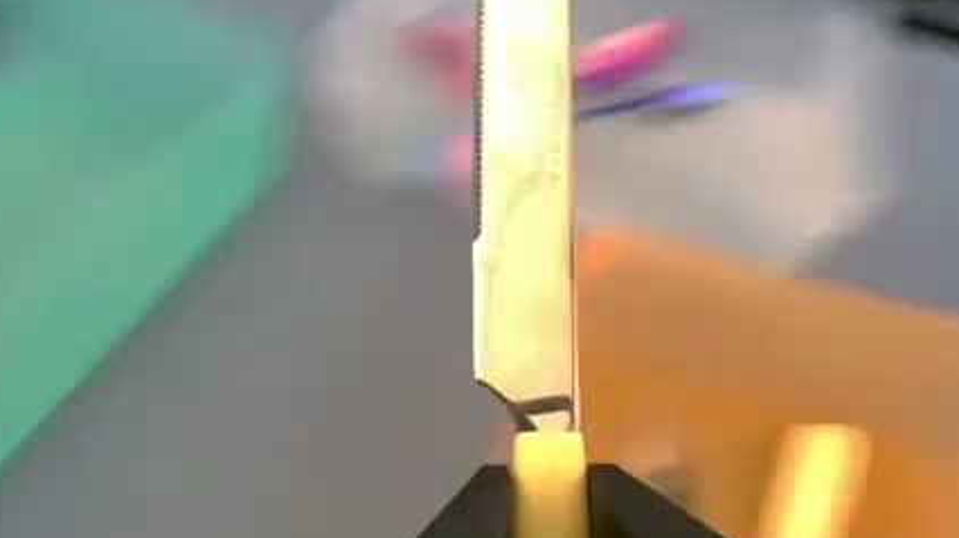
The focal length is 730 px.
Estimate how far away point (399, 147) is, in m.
0.39
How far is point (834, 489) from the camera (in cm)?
29.5
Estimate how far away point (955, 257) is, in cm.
39.2
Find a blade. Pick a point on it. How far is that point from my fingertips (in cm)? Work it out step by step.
Where the fingertips would meet: pixel (544, 494), depth ≈ 11.0 cm
Blade: pixel (523, 104), depth ≈ 11.6 cm
Ahead = object depth − fingertip depth = 11.6 − 11.0 = 0.6 cm
Right of the fingertips ≈ -0.3 cm
Down from the fingertips ≈ -6.1 cm
Straight-line distance = √(ahead² + right² + down²) = √(0.6² + (-0.3)² + (-6.1)²) = 6.1 cm
